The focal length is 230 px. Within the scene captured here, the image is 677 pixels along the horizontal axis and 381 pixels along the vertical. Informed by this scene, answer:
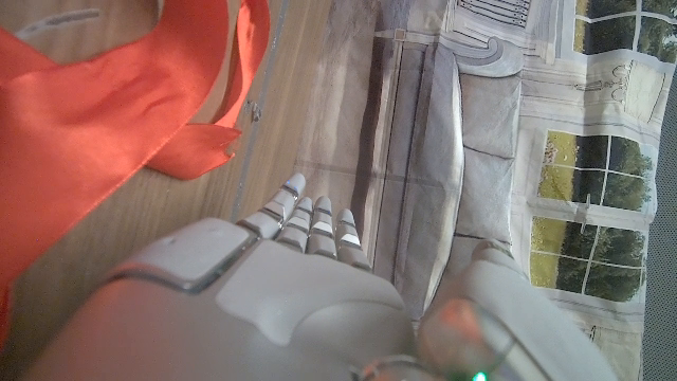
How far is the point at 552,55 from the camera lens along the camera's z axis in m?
0.570

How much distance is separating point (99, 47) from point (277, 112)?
26.2 centimetres

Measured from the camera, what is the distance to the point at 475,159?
1.785 feet

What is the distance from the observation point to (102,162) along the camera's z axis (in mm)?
91

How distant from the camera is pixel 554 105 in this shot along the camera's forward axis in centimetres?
56.4

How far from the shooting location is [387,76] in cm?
54.7

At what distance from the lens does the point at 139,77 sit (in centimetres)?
11.1

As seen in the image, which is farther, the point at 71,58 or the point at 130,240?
the point at 130,240

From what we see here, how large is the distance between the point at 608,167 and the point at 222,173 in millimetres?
774

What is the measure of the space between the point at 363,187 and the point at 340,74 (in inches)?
10.11

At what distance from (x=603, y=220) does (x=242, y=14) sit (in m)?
0.769

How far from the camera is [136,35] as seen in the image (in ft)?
0.382

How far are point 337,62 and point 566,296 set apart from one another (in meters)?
0.742

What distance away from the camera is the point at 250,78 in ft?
0.746

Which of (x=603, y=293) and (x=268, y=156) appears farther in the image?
(x=603, y=293)

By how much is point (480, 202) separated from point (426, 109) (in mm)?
228

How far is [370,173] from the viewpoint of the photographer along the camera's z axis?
544 mm

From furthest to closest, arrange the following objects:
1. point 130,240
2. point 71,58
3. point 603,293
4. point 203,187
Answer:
point 603,293 > point 203,187 > point 130,240 > point 71,58

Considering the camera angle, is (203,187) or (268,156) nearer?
(203,187)

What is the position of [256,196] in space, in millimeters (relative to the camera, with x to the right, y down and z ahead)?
(-126, -3, 346)

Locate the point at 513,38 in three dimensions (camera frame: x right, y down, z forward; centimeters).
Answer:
(41.4, -35.9, 57.0)

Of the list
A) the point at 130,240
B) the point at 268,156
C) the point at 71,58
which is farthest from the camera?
the point at 268,156

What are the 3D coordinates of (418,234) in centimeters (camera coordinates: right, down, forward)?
(17.2, 7.5, 53.5)
